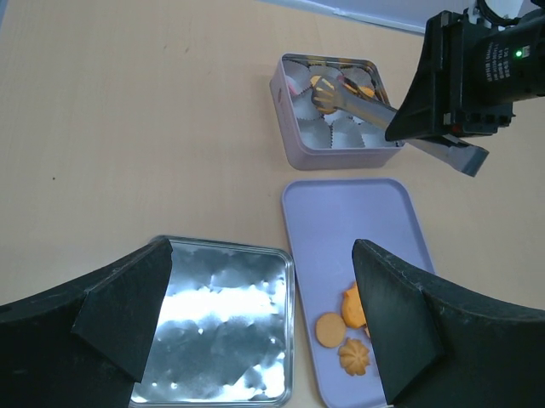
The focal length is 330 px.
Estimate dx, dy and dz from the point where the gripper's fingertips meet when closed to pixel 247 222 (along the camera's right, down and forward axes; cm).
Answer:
(-3.1, 0.2, 29.9)

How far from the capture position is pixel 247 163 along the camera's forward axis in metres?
0.483

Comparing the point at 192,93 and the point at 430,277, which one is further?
the point at 192,93

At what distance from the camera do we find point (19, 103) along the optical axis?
0.420 metres

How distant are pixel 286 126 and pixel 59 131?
1.000ft

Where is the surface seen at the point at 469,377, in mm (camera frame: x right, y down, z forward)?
(39, 34, 65)

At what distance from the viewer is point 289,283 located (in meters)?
0.428

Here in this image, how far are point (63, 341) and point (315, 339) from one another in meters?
0.374

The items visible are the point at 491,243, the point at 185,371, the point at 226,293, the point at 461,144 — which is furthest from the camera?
the point at 491,243

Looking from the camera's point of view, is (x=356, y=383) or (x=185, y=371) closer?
(x=185, y=371)

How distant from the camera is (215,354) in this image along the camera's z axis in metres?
0.374

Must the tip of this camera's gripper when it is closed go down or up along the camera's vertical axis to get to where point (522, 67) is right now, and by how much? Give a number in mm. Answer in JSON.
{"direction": "up", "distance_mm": 115}

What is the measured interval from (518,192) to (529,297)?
0.206 m

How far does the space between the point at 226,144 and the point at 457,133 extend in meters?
0.304

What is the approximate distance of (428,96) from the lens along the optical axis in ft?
0.973

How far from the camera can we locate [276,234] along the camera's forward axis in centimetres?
45.4

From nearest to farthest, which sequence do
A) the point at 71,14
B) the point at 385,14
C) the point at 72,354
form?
the point at 72,354 → the point at 71,14 → the point at 385,14

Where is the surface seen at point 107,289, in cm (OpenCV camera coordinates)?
(-4.8, 2.3, 9.4)

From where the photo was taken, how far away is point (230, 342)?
0.382 meters

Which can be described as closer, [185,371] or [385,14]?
[185,371]

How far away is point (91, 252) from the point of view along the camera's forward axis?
378 mm

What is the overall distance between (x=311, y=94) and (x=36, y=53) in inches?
15.49

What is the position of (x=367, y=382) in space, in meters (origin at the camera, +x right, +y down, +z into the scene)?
(0.114, 0.216, 0.408)

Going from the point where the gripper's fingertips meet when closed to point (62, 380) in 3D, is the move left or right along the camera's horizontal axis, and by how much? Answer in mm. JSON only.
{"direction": "left", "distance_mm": 42}

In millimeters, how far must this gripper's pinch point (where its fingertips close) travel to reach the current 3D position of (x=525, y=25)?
246

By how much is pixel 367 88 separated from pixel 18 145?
0.508 meters

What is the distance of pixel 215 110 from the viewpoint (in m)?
0.502
